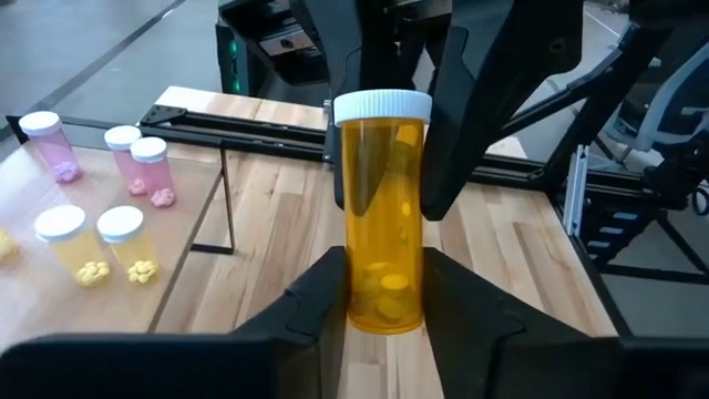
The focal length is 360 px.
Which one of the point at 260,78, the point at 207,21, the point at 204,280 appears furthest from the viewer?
the point at 207,21

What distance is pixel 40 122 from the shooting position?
0.294m

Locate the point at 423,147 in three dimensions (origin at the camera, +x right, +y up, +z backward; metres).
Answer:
(0.019, 0.015, -0.101)

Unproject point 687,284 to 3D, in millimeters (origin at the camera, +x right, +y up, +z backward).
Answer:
(1483, -368, -1592)

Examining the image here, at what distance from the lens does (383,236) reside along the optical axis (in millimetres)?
94

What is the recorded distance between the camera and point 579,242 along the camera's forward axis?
0.571 meters

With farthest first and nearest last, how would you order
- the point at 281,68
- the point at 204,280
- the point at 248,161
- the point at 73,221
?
the point at 248,161
the point at 204,280
the point at 73,221
the point at 281,68

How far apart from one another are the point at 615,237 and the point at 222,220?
0.739m

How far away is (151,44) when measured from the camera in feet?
8.317

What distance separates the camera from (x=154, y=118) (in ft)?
2.009

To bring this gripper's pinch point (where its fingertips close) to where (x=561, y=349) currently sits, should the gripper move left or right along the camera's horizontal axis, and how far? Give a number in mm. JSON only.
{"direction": "right", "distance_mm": 16}

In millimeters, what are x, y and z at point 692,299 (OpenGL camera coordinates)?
(1452, -421, -1534)

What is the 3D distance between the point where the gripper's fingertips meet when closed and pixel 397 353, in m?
0.336

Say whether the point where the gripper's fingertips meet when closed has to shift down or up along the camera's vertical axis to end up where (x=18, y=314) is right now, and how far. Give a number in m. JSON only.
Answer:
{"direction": "down", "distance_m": 0.056}

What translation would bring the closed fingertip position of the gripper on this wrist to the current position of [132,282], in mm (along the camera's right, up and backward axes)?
(-179, -41, -158)

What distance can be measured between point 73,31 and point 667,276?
3837 millimetres

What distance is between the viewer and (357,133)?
9.3cm

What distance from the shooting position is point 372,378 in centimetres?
38.3

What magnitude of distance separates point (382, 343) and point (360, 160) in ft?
1.195

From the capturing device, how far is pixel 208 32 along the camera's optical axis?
2.802m

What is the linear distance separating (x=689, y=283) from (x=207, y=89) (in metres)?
2.745

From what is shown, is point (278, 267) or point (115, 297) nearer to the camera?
point (115, 297)

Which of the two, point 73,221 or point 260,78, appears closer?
point 73,221

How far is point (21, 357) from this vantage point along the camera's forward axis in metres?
0.034

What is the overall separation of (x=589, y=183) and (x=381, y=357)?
1.744 ft

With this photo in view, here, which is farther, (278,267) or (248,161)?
(248,161)
